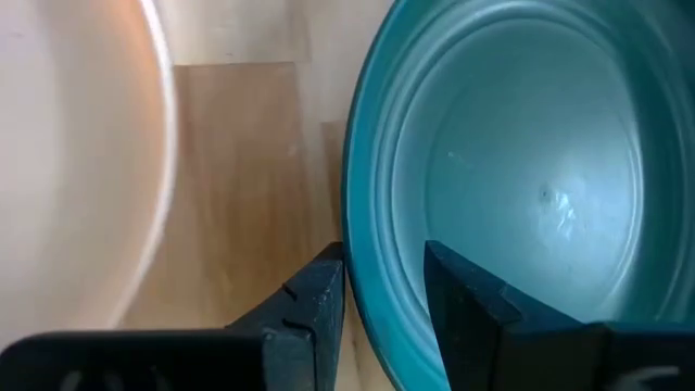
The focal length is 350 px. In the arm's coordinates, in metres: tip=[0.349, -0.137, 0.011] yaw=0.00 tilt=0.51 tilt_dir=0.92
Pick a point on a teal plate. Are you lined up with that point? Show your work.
Teal plate: at (510, 186)
Where the gripper would land: (381, 254)
Error right in the image ≈ 0.055 m
Error up in the image ≈ 0.024 m
Image right, in the arm's axes = (cos(yaw), sin(yaw)) = (cos(0.00), sin(0.00)) = (1.000, 0.000)
Image up, in the arm's axes = (-sin(yaw), cos(yaw)) = (0.000, 1.000)
Move = error right × image right + error up × image up = 0.055 × (1.000, 0.000) + 0.024 × (0.000, 1.000) = (0.055, 0.024) m
Goal = tip + move = (0.349, -0.137) + (0.055, 0.024) = (0.404, -0.113) m
Distance to move = √(0.055² + 0.024²) = 0.060 m
Lined up (within 0.02 m)? 0.060 ≥ 0.02, so no
